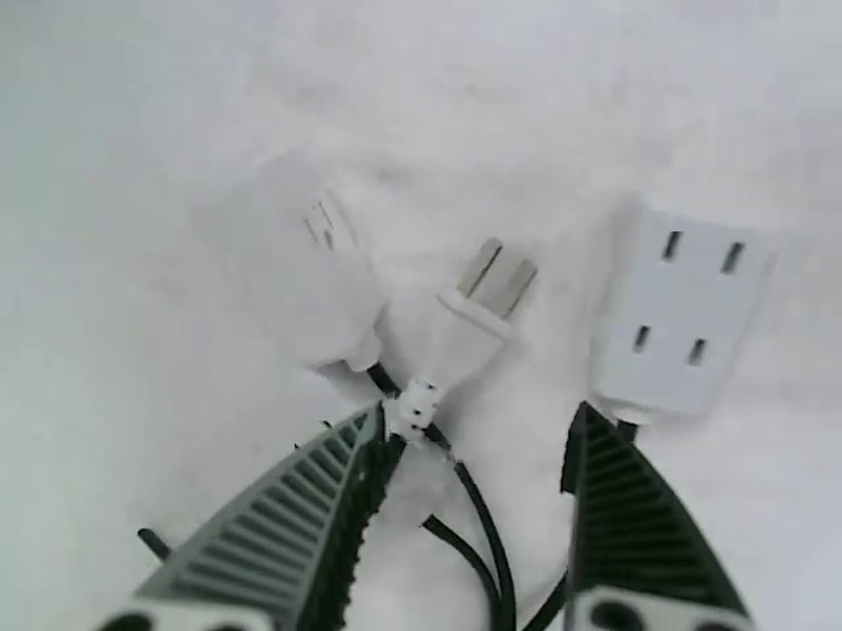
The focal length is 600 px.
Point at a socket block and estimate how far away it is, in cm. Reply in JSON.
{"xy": [678, 316], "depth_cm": 13.1}
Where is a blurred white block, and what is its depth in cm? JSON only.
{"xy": [303, 268], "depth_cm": 15.6}
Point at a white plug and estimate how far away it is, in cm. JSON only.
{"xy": [474, 308], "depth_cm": 15.1}
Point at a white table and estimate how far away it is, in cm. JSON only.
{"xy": [158, 132], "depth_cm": 15.3}
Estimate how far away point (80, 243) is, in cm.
16.9
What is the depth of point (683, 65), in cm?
12.7
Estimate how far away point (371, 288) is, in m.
0.156
